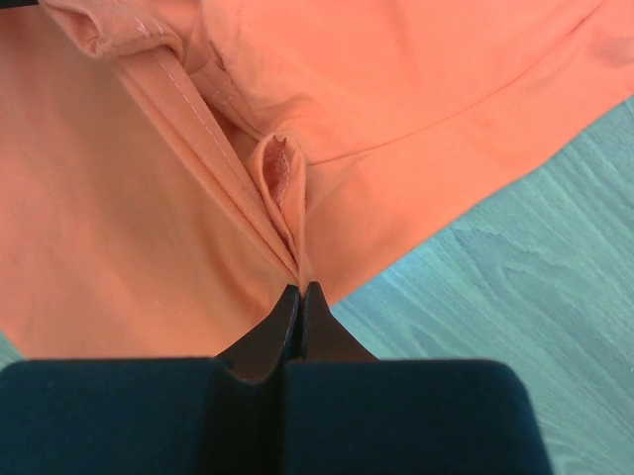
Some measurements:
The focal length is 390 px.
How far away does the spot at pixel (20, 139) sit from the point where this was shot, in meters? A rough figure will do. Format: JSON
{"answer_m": 0.18}
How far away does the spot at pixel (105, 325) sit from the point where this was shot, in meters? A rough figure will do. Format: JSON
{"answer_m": 0.20}
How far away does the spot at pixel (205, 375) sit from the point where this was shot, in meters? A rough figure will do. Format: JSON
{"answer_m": 0.04}
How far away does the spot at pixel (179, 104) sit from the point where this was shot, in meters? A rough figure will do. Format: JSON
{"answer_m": 0.13}
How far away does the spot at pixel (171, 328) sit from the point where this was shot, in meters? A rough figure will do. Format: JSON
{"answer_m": 0.21}
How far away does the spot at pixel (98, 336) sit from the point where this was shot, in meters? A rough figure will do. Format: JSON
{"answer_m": 0.21}
